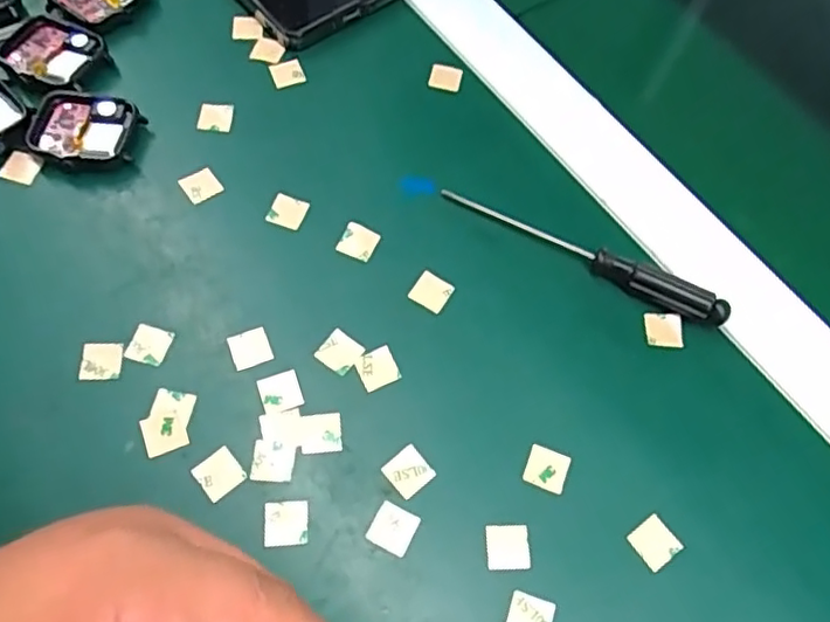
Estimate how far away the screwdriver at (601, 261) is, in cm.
30.6
